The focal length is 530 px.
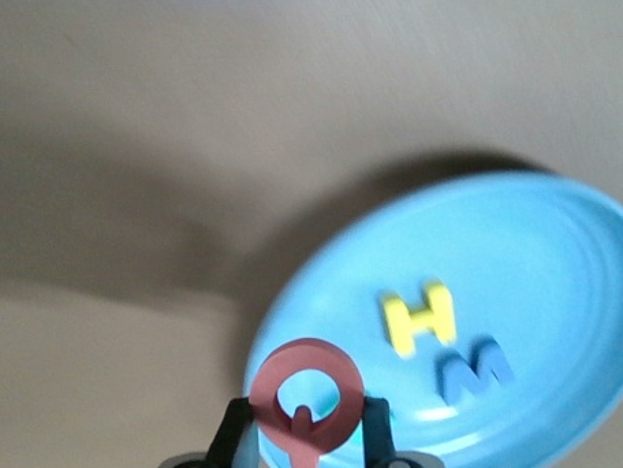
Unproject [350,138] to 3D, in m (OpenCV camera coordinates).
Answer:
(0.015, -0.036, 0.197)

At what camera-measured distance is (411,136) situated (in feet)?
0.659

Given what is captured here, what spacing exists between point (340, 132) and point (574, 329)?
0.158m

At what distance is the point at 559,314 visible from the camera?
0.819 feet

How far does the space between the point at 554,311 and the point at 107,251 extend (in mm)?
201

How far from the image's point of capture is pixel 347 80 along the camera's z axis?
7.37 inches

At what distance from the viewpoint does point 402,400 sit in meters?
0.258

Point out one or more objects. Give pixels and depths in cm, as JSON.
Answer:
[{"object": "blue plate", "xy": [559, 312], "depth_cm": 24.9}]

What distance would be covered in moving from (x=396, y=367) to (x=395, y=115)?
11.9 centimetres

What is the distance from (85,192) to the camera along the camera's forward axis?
0.626 feet

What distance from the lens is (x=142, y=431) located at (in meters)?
0.250

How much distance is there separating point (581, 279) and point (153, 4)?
211 millimetres

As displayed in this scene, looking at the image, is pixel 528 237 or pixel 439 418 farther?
pixel 439 418

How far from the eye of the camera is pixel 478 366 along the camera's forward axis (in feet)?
0.835

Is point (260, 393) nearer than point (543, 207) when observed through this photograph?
Yes

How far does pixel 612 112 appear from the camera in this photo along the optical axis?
21.2 centimetres

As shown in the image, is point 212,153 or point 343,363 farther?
point 212,153

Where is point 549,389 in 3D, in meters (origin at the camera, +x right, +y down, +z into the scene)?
(0.127, 0.082, 0.273)
